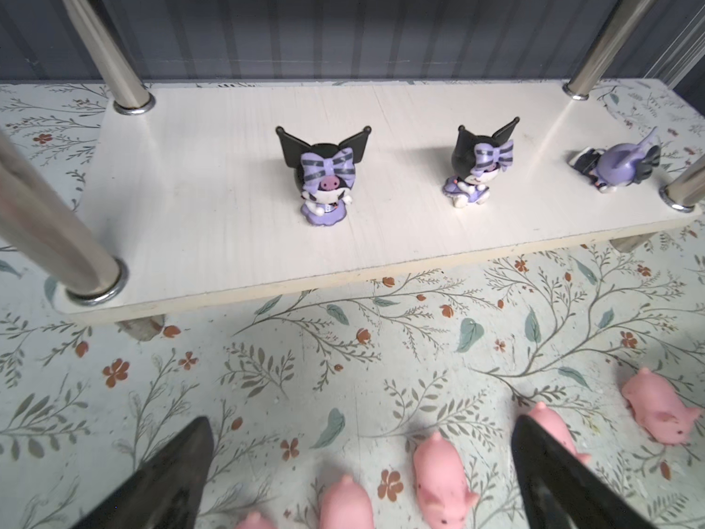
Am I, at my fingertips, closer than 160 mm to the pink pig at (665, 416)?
no

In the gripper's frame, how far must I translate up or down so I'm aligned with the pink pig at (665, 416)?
down by 112 mm

